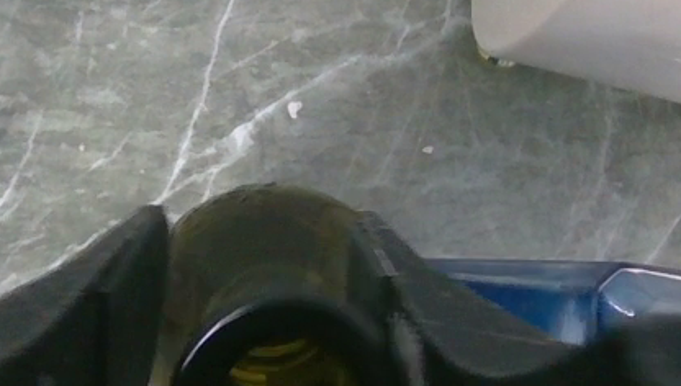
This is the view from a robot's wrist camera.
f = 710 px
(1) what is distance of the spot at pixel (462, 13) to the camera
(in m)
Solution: 0.404 meters
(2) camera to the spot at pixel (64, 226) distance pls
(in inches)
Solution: 14.3 inches
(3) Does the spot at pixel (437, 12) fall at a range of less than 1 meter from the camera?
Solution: Yes
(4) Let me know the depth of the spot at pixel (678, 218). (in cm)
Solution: 41.1 centimeters
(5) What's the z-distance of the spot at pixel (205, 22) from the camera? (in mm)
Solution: 382 millimeters
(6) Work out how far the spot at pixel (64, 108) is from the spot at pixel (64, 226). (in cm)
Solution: 6.3 centimeters
